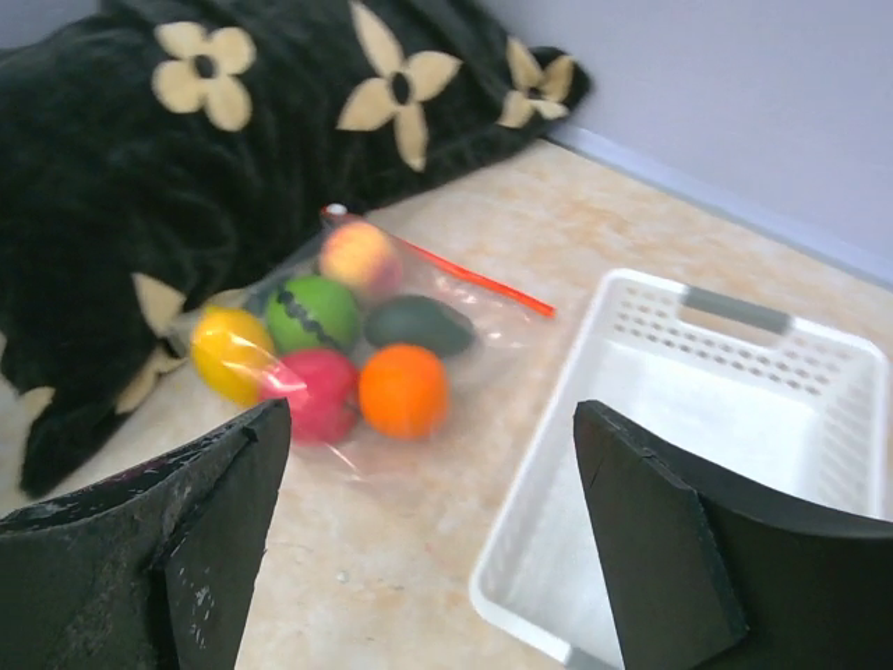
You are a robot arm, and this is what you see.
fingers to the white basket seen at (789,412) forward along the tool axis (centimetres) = 16.4
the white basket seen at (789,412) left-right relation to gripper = right
